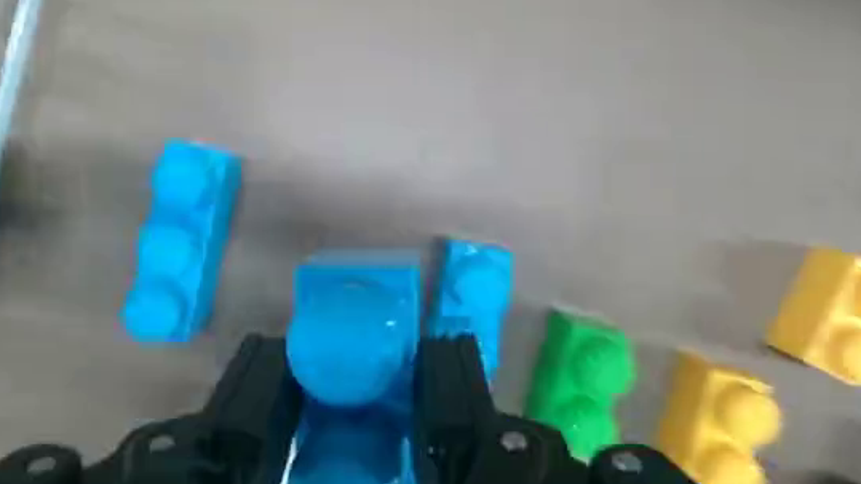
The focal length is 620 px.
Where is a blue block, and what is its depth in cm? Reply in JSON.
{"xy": [197, 179], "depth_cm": 28.3}
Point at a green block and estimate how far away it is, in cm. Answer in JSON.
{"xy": [583, 371], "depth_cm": 29.8}
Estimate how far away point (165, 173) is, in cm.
28.2
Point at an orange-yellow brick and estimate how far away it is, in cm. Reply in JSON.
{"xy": [844, 305], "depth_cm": 31.8}
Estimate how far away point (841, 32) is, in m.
0.358
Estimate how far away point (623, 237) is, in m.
0.350
